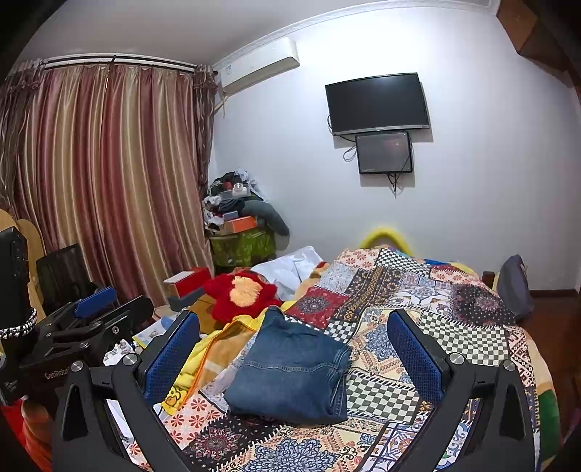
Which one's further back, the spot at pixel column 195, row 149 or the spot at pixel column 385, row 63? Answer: The spot at pixel column 195, row 149.
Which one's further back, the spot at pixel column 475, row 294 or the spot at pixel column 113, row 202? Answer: The spot at pixel column 113, row 202.
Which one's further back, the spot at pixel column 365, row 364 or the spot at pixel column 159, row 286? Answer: The spot at pixel column 159, row 286.
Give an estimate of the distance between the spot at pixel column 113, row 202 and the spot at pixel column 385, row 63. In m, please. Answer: 2.35 m.
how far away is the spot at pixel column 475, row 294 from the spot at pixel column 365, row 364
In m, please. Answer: 0.49 m.
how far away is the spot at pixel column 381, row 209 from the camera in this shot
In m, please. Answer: 1.62 m.
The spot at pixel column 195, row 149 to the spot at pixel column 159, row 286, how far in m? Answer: 1.40 m.
